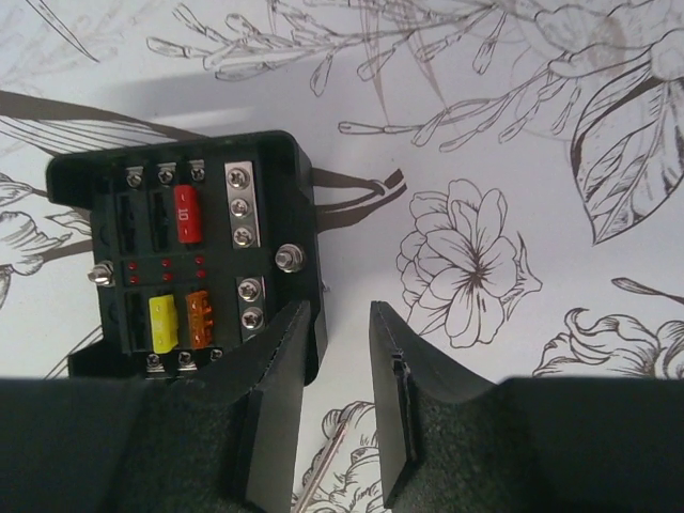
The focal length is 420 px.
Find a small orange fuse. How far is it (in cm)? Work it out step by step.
Position in the image: (200, 323)
Edge pixels: (197, 292), (202, 347)
Apparent span = sqrt((202 - 197)^2 + (347 - 292)^2) = 55 px
Physical span ≈ 1.9 cm
Depth = focal length * physical span / apparent span = 420 * 1.9 / 55 = 14.5 cm
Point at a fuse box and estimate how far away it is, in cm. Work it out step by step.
Position in the image: (203, 224)
Edge pixels: (88, 275), (317, 253)
Apparent span = sqrt((317 - 88)^2 + (275 - 253)^2) = 230 px
Physical span ≈ 8.2 cm
Depth = focal length * physical span / apparent span = 420 * 8.2 / 230 = 15.0 cm
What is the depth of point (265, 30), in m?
0.165
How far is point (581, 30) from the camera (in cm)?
15.8
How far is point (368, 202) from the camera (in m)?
0.166
